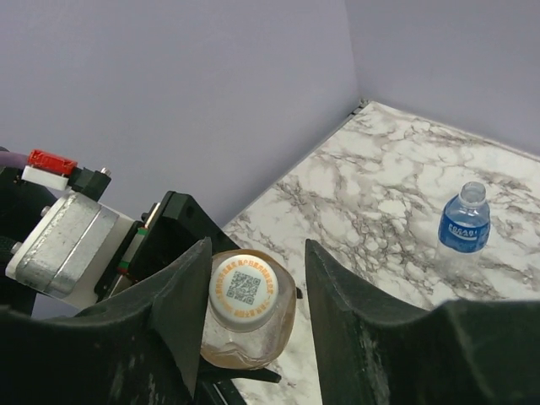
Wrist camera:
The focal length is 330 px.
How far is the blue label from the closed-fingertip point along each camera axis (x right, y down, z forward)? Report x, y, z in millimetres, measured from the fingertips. (274, 29, 305)
